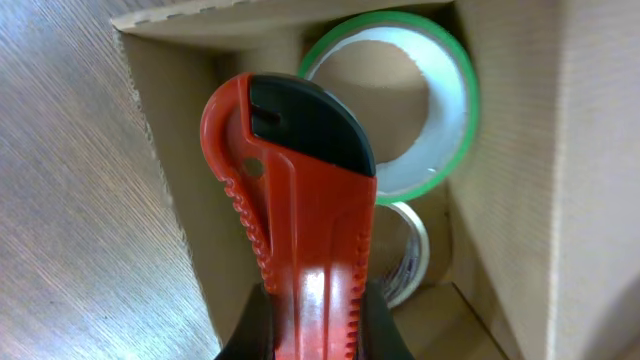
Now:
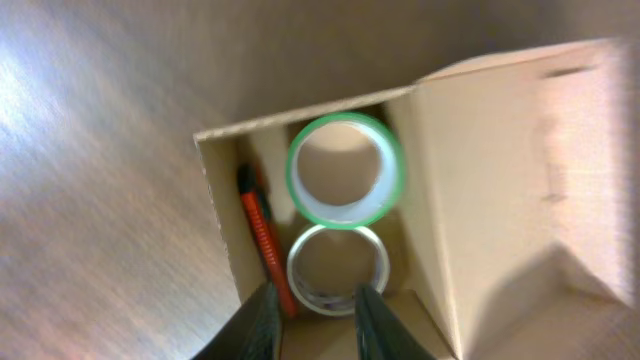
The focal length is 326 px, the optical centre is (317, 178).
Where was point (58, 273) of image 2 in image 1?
out of view
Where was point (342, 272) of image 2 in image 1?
hidden
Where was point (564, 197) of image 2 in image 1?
out of view
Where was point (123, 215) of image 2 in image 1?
[29, 131]
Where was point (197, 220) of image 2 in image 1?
[143, 156]
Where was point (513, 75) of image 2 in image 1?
out of view
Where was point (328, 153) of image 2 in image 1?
[354, 85]
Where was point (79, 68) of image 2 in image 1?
out of view
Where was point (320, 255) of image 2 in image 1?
hidden
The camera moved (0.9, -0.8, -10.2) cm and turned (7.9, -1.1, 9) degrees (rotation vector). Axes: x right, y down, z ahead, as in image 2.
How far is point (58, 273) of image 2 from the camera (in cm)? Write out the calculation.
Same point in image 1: out of view, so can't triangulate
Depth: about 31.2 cm
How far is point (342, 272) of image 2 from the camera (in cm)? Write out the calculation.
Same point in image 1: hidden, so can't triangulate
Depth: about 31.8 cm
